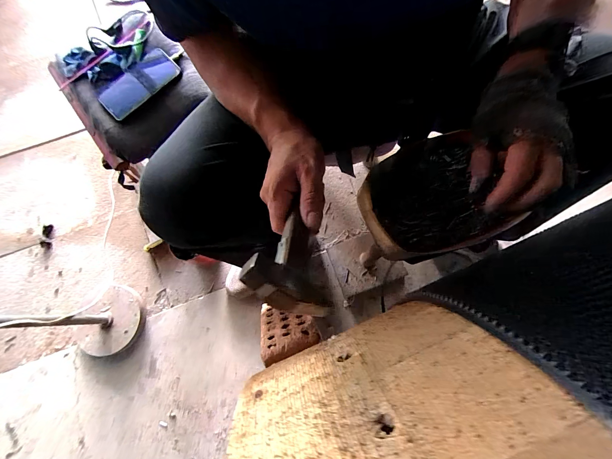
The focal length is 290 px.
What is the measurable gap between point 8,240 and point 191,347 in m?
0.608

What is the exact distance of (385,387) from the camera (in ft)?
0.748

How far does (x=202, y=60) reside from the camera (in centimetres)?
36.2

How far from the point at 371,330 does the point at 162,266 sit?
65.8cm

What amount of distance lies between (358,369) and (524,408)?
0.392 feet

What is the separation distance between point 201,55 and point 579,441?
47.5 centimetres

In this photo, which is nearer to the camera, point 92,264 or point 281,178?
point 281,178

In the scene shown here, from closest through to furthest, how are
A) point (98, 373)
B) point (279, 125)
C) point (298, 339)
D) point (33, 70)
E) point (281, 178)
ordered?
1. point (281, 178)
2. point (279, 125)
3. point (298, 339)
4. point (98, 373)
5. point (33, 70)

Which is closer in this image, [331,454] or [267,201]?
[331,454]

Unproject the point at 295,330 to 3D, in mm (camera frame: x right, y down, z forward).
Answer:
(-20, 185, 535)

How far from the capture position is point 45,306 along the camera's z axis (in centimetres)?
78.3

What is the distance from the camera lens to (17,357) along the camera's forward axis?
2.470ft

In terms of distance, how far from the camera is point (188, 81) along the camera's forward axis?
0.594 m

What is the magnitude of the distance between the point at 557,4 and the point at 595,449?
378 millimetres

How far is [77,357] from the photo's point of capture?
750 mm

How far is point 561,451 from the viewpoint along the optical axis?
0.517 feet

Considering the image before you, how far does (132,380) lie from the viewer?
72.4 cm

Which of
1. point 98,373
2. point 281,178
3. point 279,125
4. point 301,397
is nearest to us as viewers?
point 301,397

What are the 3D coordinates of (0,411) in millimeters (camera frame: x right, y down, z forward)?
(-739, 441, 709)

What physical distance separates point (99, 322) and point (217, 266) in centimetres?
30.8

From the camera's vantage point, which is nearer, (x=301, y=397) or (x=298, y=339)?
(x=301, y=397)

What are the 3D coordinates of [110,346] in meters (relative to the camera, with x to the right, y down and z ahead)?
(-0.482, 0.288, 0.724)

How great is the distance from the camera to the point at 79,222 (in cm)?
82.5
